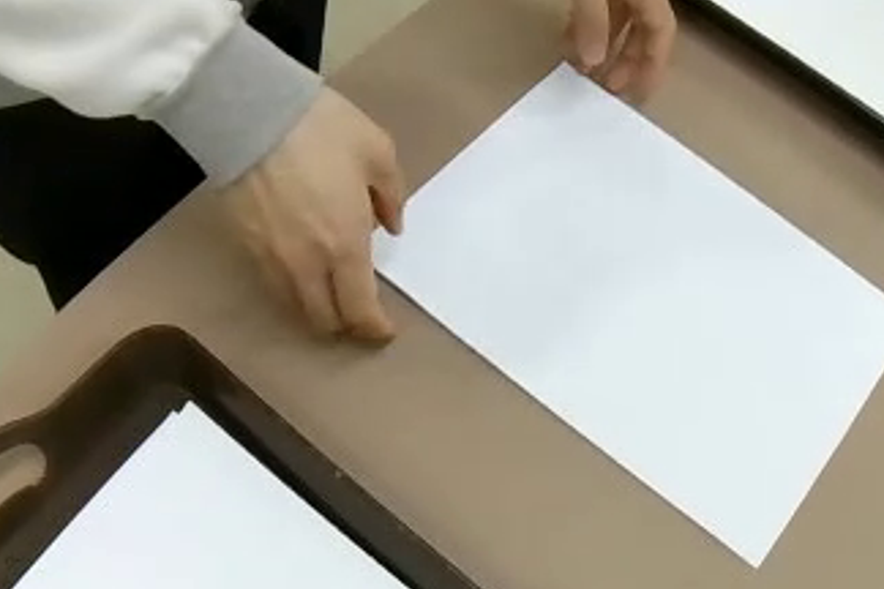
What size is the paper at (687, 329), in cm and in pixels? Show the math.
Physical span ≈ 29.3 cm
Edge pixels: (462, 156), (836, 444)
Apparent span = √((836 − 462)² + (444 − 156)²) = 472 px
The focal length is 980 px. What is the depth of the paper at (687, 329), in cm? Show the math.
Depth = focal length × physical span ÷ apparent span = 980 × 29.3 ÷ 472 = 60.8 cm
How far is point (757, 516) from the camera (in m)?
0.55
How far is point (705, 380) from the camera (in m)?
0.58
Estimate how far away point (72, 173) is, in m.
0.66
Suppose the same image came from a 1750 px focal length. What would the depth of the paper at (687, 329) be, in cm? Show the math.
Depth = focal length × physical span ÷ apparent span = 1750 × 29.3 ÷ 472 = 108.6 cm
